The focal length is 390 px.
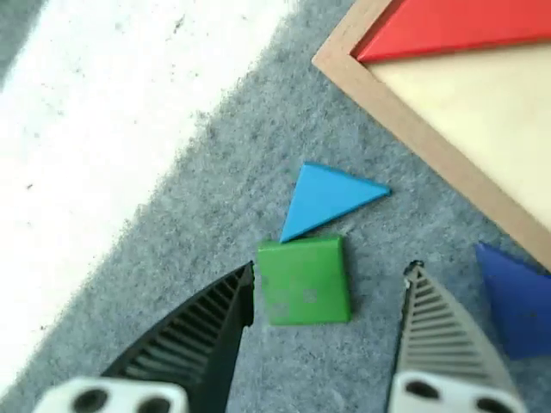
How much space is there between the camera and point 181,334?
0.093m

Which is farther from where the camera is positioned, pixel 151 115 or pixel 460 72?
pixel 151 115

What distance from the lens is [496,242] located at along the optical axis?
5.84 inches

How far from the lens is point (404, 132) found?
5.43 inches

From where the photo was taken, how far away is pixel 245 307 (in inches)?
4.56

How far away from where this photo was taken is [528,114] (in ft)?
0.437

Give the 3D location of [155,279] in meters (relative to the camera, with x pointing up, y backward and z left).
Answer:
(-0.035, -0.189, 0.058)

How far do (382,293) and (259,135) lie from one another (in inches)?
3.30

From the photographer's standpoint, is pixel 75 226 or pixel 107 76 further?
pixel 75 226

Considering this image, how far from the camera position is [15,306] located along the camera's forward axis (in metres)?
0.215

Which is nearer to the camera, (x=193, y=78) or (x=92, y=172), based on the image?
(x=193, y=78)

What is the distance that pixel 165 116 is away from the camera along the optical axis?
0.166 metres

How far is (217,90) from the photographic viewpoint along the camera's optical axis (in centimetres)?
15.9

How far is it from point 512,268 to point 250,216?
102 millimetres

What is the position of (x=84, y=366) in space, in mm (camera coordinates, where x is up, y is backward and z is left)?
(-88, -214, 104)

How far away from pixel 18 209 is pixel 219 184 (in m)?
0.111

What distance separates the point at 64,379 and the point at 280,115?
193 millimetres

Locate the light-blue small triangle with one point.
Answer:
(327,197)
